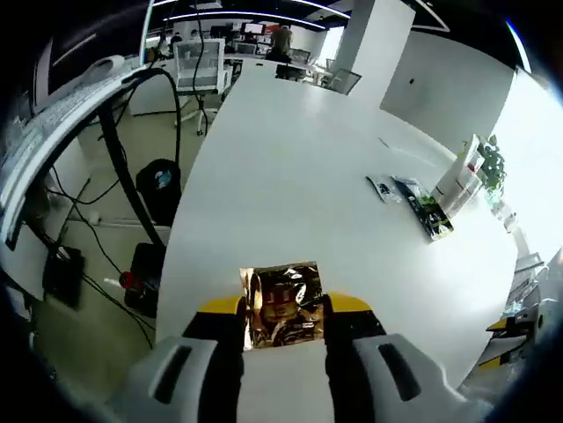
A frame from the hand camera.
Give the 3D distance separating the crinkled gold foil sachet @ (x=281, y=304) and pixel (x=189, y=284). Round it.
I'd say 0.09 metres.

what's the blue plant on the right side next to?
the plant is actually green, and it's next to some upright white packaging on the table.

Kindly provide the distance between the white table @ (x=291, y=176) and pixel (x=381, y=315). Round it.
Roughly 0.20 metres in a straight line.

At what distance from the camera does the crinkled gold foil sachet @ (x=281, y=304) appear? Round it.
About 0.10 metres from the camera.

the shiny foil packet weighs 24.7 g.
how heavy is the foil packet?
the foil packet weighs 24.7 g.

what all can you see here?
there's a long white table, a shiny foil packet, gripper fingers with yellow tips, some small packages, a green plant, office chairs, cables and a person in the background.

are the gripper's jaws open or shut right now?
the jaws are parted, with a shiny packet sitting between the tips.

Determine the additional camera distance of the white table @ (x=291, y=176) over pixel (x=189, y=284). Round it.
About 0.12 metres.

